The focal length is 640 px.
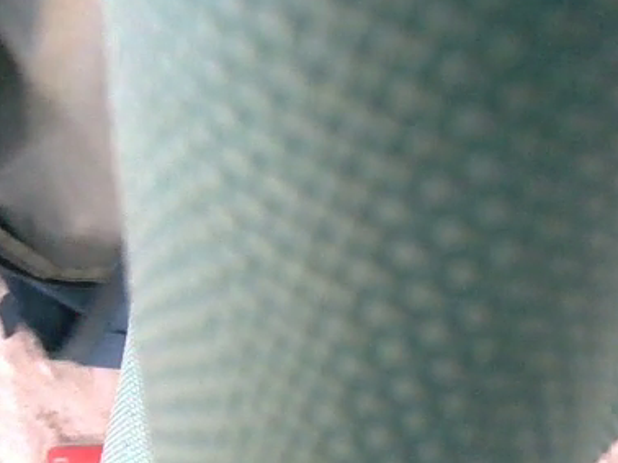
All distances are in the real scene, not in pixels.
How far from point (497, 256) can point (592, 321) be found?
10 mm

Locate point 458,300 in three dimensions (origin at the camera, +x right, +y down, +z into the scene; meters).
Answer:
(0.010, 0.005, 0.043)

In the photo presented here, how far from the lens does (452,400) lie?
0.04 meters

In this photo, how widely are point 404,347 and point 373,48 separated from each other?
20mm

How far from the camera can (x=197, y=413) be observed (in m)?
0.05

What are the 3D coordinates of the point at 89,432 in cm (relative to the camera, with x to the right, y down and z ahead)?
(-14.4, 13.2, 42.7)

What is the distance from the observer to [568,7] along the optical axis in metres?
0.04

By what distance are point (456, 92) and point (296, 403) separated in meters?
0.03

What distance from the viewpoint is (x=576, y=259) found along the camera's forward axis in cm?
4.3

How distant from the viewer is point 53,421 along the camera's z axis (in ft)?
1.53

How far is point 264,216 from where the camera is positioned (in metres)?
0.05

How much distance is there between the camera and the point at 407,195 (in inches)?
1.66

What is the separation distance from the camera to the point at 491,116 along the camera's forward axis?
0.04 metres

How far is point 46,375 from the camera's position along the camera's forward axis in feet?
1.51

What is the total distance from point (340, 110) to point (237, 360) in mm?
21

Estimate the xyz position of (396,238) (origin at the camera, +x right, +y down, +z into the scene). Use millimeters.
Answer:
(6, 0, 43)
